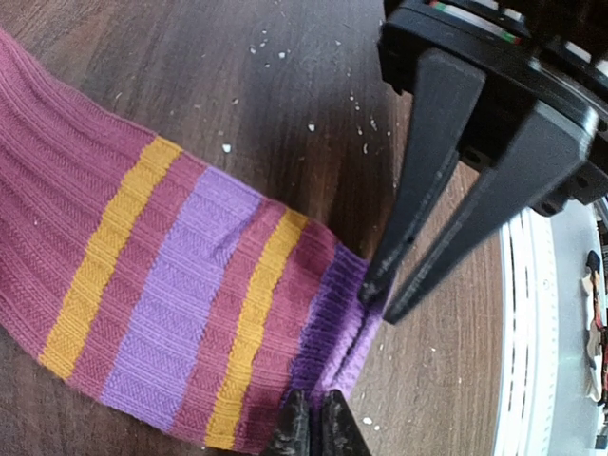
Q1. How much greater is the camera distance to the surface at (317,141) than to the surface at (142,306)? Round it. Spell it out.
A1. two inches

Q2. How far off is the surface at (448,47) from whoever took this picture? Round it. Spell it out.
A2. three inches

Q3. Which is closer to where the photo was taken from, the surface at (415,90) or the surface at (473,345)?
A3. the surface at (415,90)

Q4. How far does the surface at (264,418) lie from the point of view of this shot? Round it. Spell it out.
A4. three inches

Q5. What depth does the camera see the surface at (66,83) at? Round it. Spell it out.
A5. three inches

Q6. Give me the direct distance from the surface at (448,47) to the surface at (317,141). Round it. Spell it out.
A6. three inches

